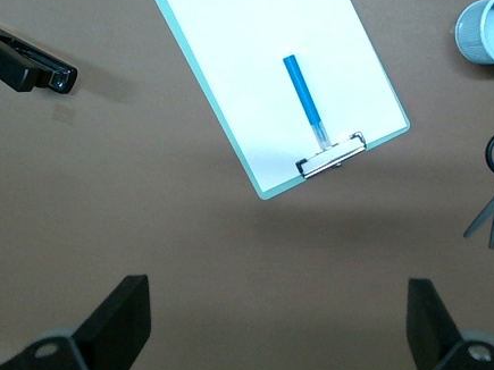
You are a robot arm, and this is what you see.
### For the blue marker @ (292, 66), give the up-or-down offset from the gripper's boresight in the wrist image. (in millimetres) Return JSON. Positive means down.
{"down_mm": -94}

